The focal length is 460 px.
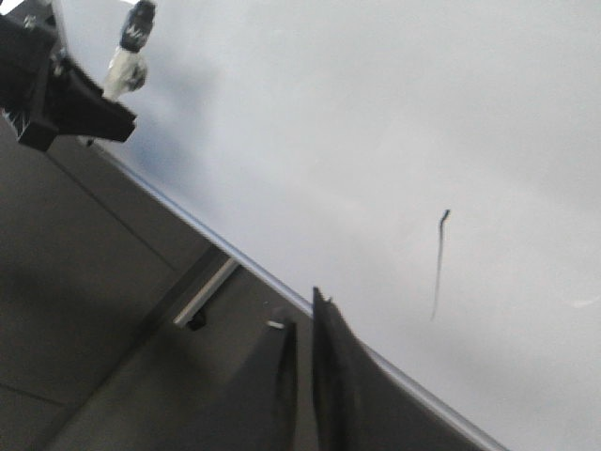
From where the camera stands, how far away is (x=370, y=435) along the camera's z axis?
6.2 cm

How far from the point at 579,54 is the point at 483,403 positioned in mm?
267

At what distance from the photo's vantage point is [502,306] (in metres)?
0.33

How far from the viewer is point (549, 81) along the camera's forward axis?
253 millimetres

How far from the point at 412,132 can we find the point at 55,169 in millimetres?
750

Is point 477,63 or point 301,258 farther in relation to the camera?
point 301,258

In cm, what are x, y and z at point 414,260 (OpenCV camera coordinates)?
(9.3, 3.6, 36.6)

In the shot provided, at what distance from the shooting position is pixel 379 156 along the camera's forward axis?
354 mm

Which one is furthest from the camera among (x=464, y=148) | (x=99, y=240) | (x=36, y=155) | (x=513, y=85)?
(x=99, y=240)

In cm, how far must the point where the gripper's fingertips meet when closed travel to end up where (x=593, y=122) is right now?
21.5

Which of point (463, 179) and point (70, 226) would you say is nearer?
point (463, 179)

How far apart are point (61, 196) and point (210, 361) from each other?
58.8 cm

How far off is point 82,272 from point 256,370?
1052mm

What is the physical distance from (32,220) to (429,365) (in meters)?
0.78

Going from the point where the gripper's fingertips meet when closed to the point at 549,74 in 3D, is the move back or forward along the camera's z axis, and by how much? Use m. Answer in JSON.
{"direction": "forward", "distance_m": 0.135}

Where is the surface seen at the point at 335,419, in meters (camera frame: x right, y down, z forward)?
(0.006, 0.032, 0.073)

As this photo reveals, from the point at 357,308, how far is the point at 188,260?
901 mm

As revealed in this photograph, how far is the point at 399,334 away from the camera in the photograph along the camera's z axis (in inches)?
16.14

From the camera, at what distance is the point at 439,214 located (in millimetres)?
334

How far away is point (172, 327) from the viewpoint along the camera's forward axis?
4.319 ft

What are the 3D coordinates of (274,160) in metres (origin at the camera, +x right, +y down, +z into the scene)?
(-0.022, -0.052, 0.445)

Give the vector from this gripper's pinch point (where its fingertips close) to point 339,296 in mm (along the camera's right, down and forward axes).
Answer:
(38, 48, 333)

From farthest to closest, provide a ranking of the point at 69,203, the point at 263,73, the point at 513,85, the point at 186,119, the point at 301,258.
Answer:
the point at 69,203, the point at 186,119, the point at 301,258, the point at 263,73, the point at 513,85

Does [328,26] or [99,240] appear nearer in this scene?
[328,26]

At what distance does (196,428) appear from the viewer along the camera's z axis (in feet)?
0.22

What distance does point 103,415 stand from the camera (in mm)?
1225

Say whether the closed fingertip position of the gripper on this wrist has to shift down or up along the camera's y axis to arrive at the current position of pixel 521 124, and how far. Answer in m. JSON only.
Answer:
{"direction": "up", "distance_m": 0.084}
